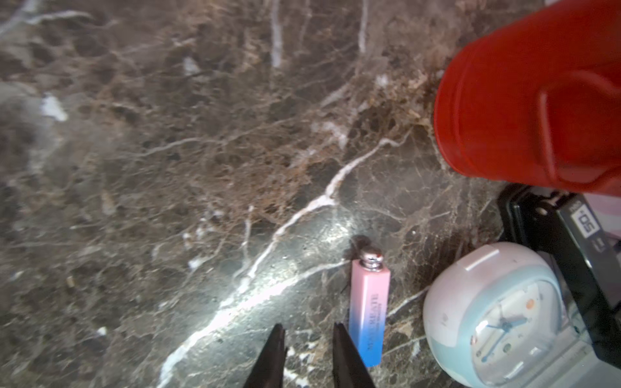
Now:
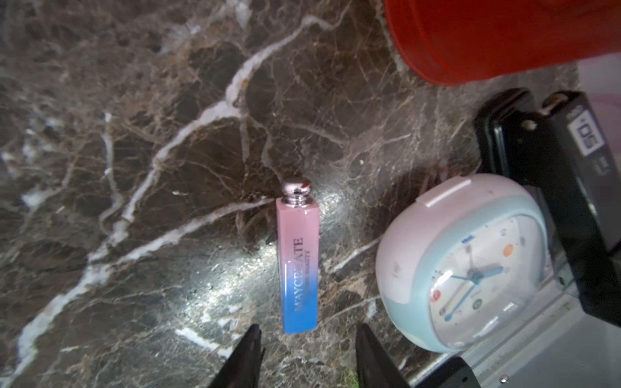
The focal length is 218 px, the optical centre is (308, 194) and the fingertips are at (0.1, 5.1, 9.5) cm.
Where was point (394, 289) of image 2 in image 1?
[442, 334]
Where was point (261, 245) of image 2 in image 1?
[337, 295]
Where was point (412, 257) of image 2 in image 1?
[458, 310]
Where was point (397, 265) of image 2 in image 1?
[446, 316]
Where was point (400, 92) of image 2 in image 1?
[443, 183]
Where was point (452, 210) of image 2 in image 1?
[487, 274]
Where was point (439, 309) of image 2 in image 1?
[476, 351]
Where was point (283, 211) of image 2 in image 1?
[362, 274]
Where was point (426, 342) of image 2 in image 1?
[468, 379]
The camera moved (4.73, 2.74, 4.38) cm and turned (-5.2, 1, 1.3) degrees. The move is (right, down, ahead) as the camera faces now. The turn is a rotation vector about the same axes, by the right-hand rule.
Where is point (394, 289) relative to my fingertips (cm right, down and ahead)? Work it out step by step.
Same point in image 1: (442, 334)
Lens distortion: small
Without the rotation = (442, 334) rotated by (5.2, -1, -1.3) degrees = (433, 304)
Shift in x = 433 - 394 = 39 px
Pixels from centre = 433 - 308 = 125 px
Depth = (focal length × move right - pixels from centre × move ahead) / shift = (218 × 4.73 - 125 × 4.38) / 39 = (1031.14 - 547.5) / 39 = 483.64 / 39 = 12.4 cm
Right of the camera ≈ 4.9 cm
Down from the camera ≈ 5.0 cm
Offset = (right, down, depth) - fingertips = (4.9, 5.0, 12.4) - (0.1, 5.1, 9.5) = (4.8, -0.1, 2.9) cm
Would closing now pinch that exact spot? no
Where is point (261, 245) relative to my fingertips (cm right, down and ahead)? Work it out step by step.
Same point in image 1: (337, 295)
Lens distortion: small
Without the rotation = (337, 295) rotated by (5.2, -1, -1.3) degrees = (334, 271)
Shift in x = 334 - 261 = 73 px
Pixels from centre = 334 - 308 = 26 px
Depth = (focal length × move right - pixels from centre × move ahead) / shift = (218 × 4.73 - 26 × 4.38) / 73 = (1031.14 - 113.88) / 73 = 917.26 / 73 = 12.6 cm
Right of the camera ≈ -2.7 cm
Down from the camera ≈ 2.7 cm
Offset = (right, down, depth) - fingertips = (-2.7, 2.7, 12.6) - (0.1, 5.1, 9.5) = (-2.8, -2.4, 3.1) cm
Would closing now pinch that exact spot? no
